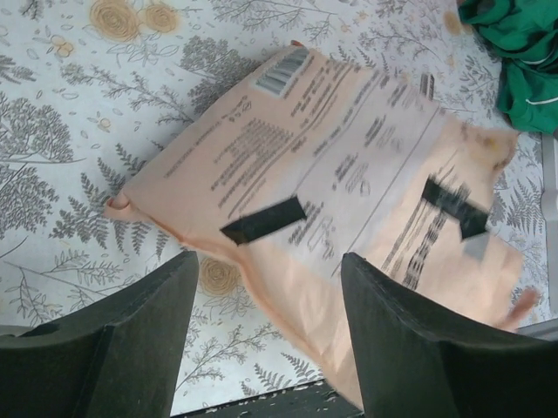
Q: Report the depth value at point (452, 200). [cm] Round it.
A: 27 cm.
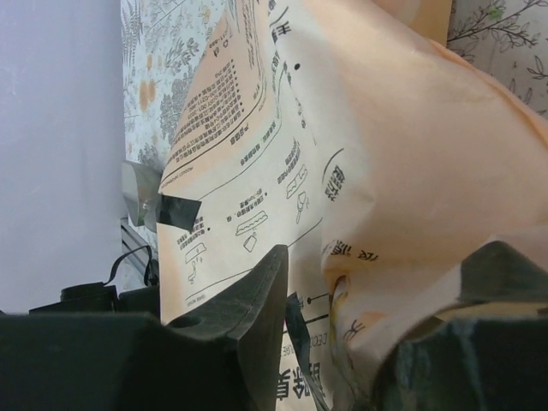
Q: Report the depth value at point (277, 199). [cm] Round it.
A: 18 cm.
